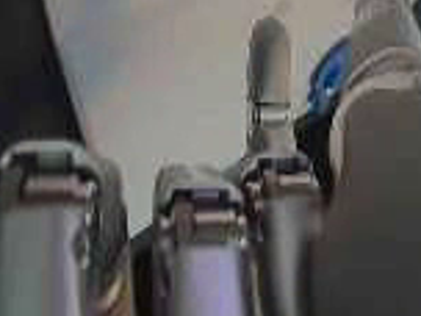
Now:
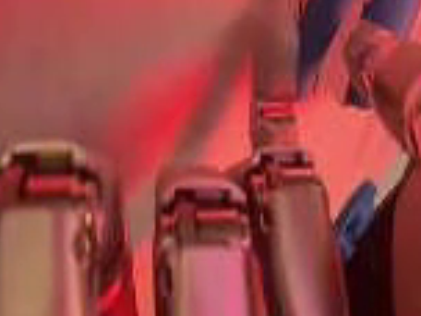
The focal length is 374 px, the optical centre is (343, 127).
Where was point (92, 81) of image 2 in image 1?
out of view
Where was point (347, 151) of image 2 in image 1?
out of view
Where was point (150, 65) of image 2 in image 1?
out of view
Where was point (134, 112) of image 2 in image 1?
out of view
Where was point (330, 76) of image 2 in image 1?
out of view
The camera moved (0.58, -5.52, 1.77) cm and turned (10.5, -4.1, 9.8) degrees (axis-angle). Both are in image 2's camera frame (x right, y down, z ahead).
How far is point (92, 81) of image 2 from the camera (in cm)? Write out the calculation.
Same point in image 1: out of view, so can't triangulate
Estimated depth ≈ 8.9 cm
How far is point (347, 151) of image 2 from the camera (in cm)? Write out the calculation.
Same point in image 1: out of view, so can't triangulate
Estimated depth ≈ 27.8 cm
